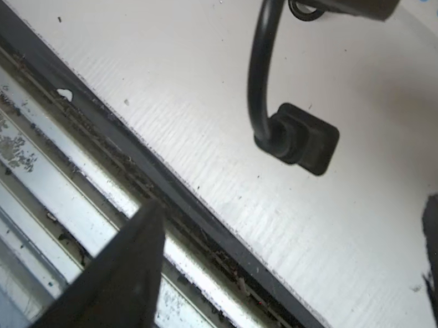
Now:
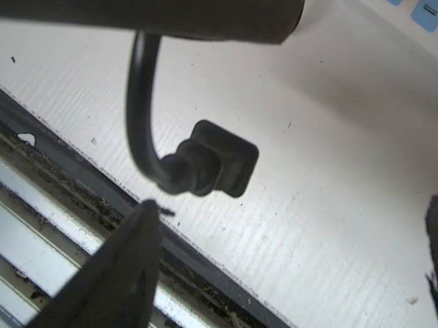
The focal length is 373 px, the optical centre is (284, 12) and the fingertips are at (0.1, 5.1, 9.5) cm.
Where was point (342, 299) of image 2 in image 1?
[347, 277]
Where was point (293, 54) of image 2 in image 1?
[321, 39]
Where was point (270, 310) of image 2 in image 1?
[278, 279]
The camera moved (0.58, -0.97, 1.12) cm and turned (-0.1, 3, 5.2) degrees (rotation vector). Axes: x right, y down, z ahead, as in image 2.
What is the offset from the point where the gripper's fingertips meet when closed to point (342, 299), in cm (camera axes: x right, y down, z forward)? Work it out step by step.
Same point in image 1: (347, 277)
Lens distortion: small
Corrected for the turn = (347, 277) rotated by (0.1, -3, -5.2) degrees = (350, 268)
Shift in y = 268 - 299 = -31 px
Pixels from centre = 268 - 12 = 256 px
Depth = (focal length * move down - pixels from centre * move ahead) / shift = (373 * (-0.97) - 256 * 1.12) / (-31) = (-361.81 - 286.72) / (-31) = -648.53 / (-31) = 20.9 cm
Right of the camera ≈ 3.2 cm
Down from the camera ≈ 15.0 cm
Offset = (right, down, depth) - fingertips = (3.2, 15.0, 20.9) - (0.1, 5.1, 9.5) = (3.1, 9.9, 11.4) cm
Between the fingers? no
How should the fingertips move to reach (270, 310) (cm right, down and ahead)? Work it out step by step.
Same point in image 1: (278, 279)
Lens distortion: small
Corrected for the turn = (278, 279) rotated by (0.1, -3, -5.2) degrees = (283, 278)
Shift in y = 278 - 310 = -32 px
Pixels from centre = 278 - 12 = 266 px
Depth = (focal length * move down - pixels from centre * move ahead) / shift = (373 * (-0.97) - 266 * 1.12) / (-32) = (-361.81 - 297.92) / (-32) = -659.73 / (-32) = 20.6 cm
Right of the camera ≈ -0.8 cm
Down from the camera ≈ 15.4 cm
Offset = (right, down, depth) - fingertips = (-0.8, 15.4, 20.6) - (0.1, 5.1, 9.5) = (-0.9, 10.3, 11.1) cm
Between the fingers? no
